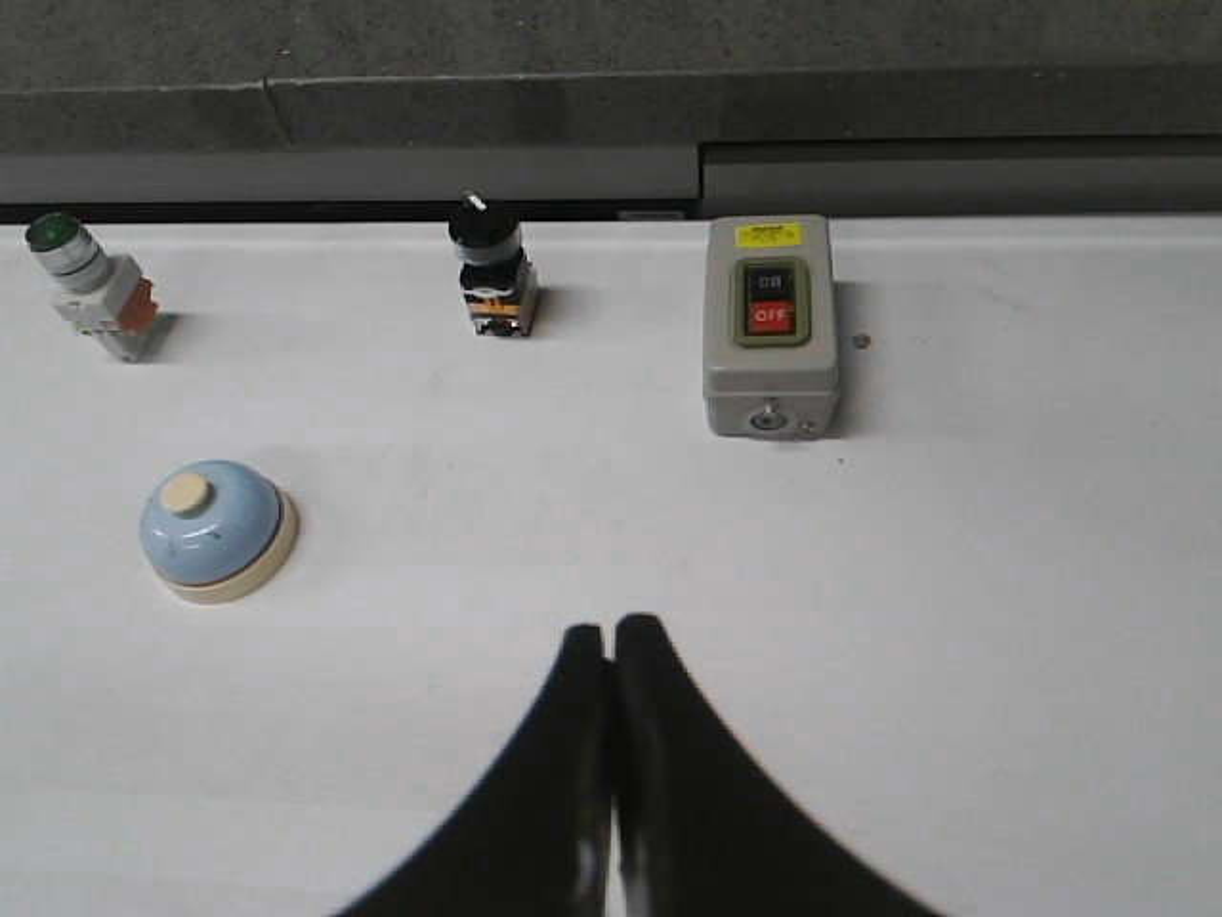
Q1. Tell me how wide the grey box is. Use m. A rough figure will do.
A1. 0.06 m or so.

Q2. Depth to the grey box, please. Use m. A rough figure will do.
A2. Roughly 0.40 m.

Q3. What would a ruler say the grey box is, lengthwise? Use m. A rough figure will do.
A3. Maybe 0.11 m.

